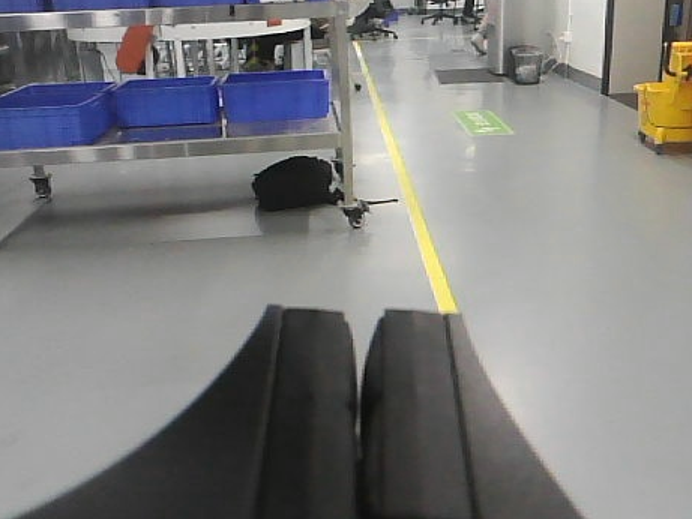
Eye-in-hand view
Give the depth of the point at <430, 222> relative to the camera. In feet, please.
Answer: 9.1 ft
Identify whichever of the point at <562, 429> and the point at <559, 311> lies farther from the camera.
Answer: the point at <559, 311>
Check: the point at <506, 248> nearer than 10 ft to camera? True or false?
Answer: true
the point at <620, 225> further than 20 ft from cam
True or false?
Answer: false
